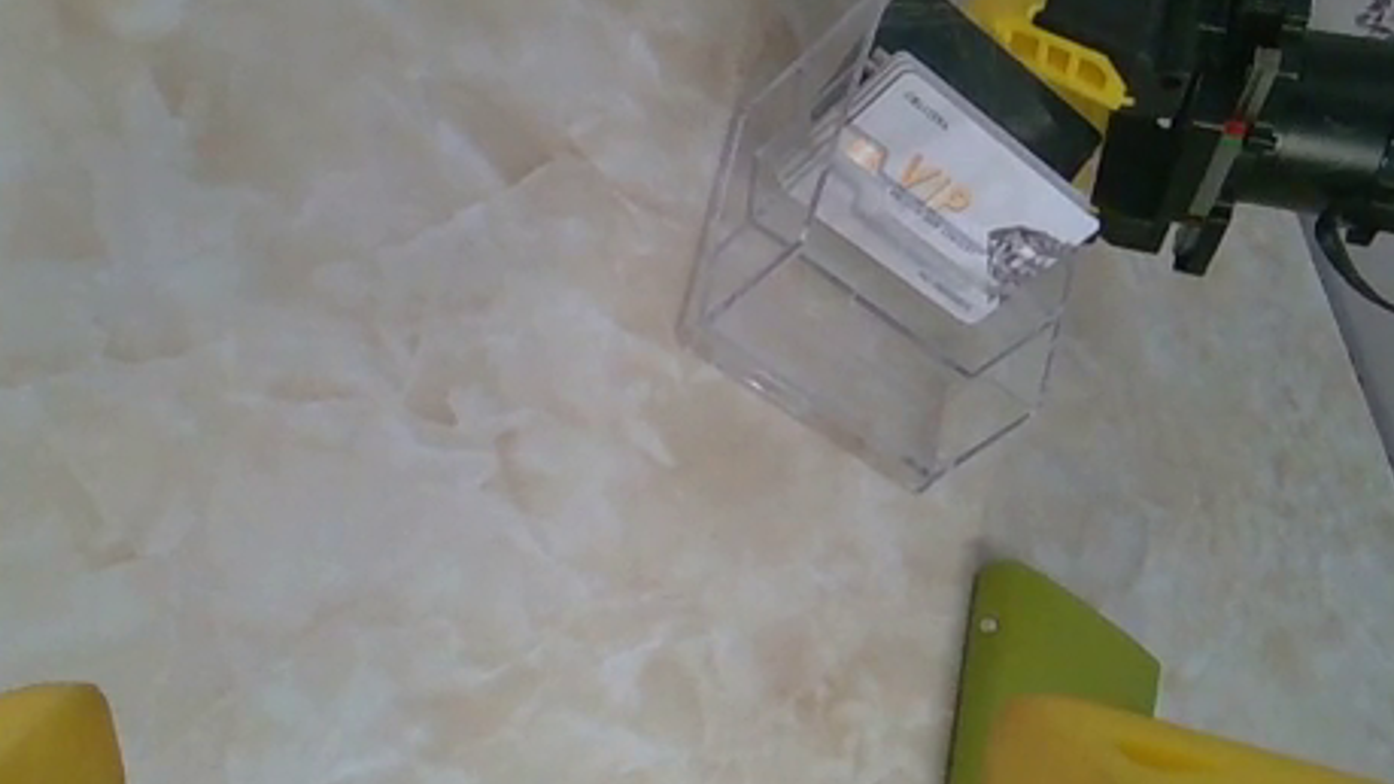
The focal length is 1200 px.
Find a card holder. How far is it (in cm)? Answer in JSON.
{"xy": [882, 290], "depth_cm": 41.6}
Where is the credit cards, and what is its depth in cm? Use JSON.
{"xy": [964, 192], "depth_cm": 38.2}
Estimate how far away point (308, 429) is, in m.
0.28
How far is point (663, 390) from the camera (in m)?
0.35
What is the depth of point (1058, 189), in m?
0.37
